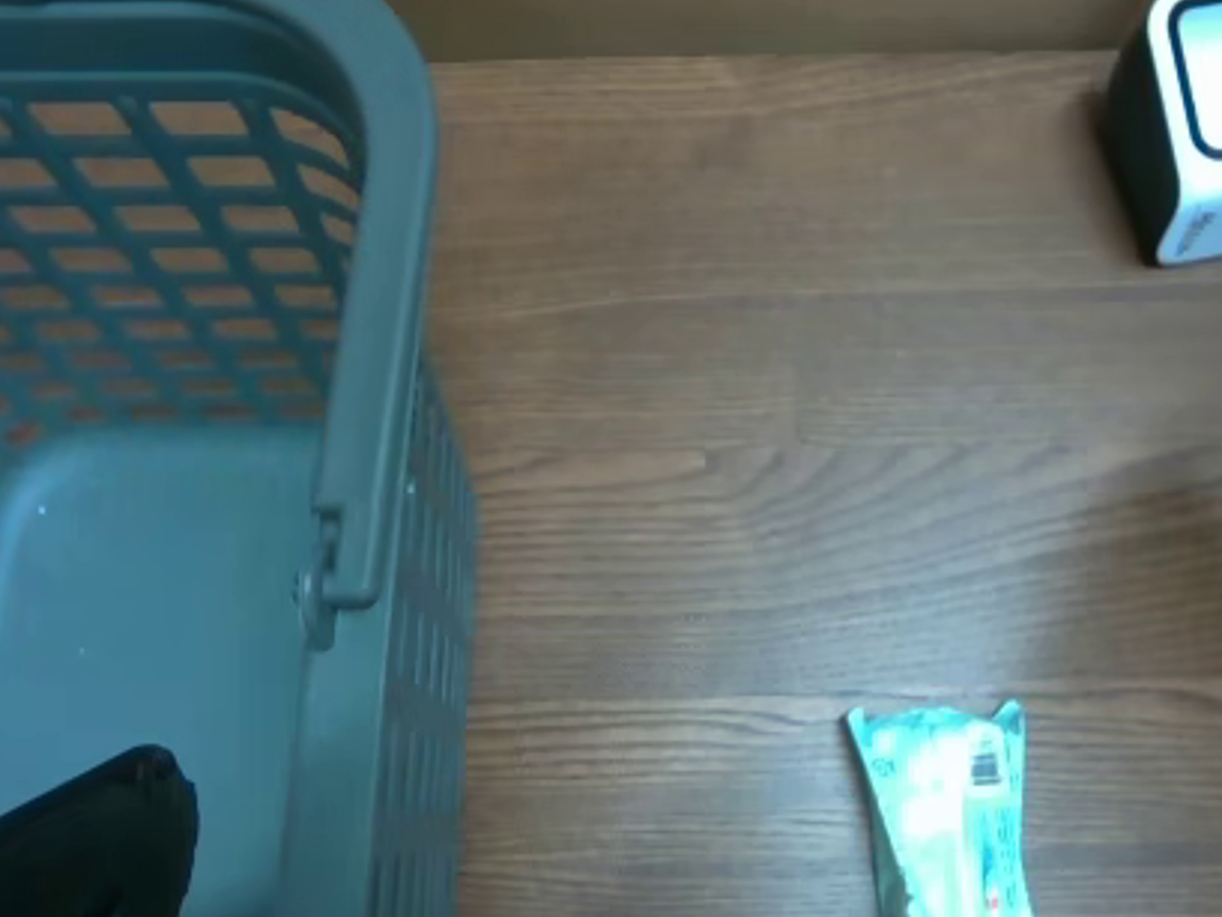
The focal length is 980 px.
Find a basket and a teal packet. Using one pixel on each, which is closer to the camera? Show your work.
Basket: pixel (112, 491), depth ~ 48.0 cm
Teal packet: pixel (939, 757), depth ~ 42.5 cm
Compare the depths: 42.5 < 48.0
Closer: teal packet
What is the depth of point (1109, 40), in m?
0.580
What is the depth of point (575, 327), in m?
0.520
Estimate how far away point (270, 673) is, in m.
0.452
